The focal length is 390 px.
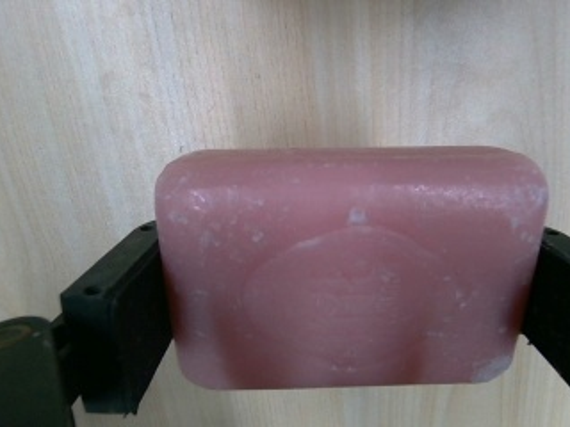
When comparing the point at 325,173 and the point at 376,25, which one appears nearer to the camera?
the point at 325,173

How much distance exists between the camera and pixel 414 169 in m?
0.070

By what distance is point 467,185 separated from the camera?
6.9 centimetres

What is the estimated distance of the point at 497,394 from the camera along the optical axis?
17.5cm

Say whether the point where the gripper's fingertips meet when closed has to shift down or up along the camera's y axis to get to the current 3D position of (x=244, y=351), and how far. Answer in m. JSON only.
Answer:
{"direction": "down", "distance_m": 0.023}

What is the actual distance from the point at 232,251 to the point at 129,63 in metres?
0.093

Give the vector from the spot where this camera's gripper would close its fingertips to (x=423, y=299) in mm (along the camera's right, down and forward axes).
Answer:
(12, 11, -35)

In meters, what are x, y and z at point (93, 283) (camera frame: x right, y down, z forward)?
(-0.033, 0.012, 0.069)

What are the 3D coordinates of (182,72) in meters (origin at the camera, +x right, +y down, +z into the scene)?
(-0.035, -0.048, 0.134)

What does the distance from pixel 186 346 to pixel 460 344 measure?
0.059 m

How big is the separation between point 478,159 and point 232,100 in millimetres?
90

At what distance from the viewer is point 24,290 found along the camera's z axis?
161 millimetres

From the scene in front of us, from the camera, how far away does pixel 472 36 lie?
0.421 feet

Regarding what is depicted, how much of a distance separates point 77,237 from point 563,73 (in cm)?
19.0

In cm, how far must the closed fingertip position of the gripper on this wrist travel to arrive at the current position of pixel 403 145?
5.1

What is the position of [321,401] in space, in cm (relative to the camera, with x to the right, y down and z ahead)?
(1.7, 8.6, 17.7)

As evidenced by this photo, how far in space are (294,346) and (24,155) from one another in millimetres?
125

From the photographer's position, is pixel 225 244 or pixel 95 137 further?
pixel 95 137

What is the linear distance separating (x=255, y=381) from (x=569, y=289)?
0.217 ft

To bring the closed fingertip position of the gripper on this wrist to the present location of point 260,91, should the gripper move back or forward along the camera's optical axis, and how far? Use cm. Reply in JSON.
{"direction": "forward", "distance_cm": 2.4}

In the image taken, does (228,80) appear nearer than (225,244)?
No

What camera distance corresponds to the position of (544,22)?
0.415ft

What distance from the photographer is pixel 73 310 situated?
0.215 ft

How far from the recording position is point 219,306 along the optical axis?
0.262 feet

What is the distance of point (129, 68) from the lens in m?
0.134
